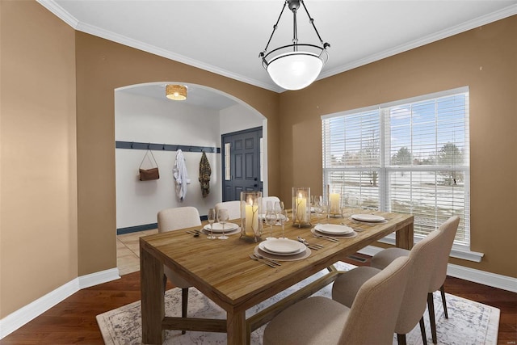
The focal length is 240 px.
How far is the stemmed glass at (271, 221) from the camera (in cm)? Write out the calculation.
Edges: (270, 200), (270, 237)
True size: about 23.0 cm
Size in pixels = 237 - 200 = 37 px
Distance from the camera = focal length * true size / size in pixels = 240 * 23.0 / 37 = 149.2 cm
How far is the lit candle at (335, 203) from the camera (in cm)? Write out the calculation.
Edges: (334, 192), (335, 214)
True size: about 19.3 cm
Size in pixels = sqrt((335 - 334)^2 + (214 - 192)^2) = 22 px
Distance from the camera = focal length * true size / size in pixels = 240 * 19.3 / 22 = 210.5 cm
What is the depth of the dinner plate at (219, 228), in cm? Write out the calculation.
Edges: (202, 228), (239, 227)
True size: about 25.9 cm
Size in pixels = sqrt((239 - 202)^2 + (228 - 227)^2) = 37 px
Distance from the camera = focal length * true size / size in pixels = 240 * 25.9 / 37 = 168.0 cm
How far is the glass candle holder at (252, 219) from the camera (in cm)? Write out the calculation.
Edges: (254, 191), (255, 242)
True size: about 31.4 cm
Size in pixels = sqrt((255 - 254)^2 + (242 - 191)^2) = 51 px
Distance from the camera = focal length * true size / size in pixels = 240 * 31.4 / 51 = 147.8 cm
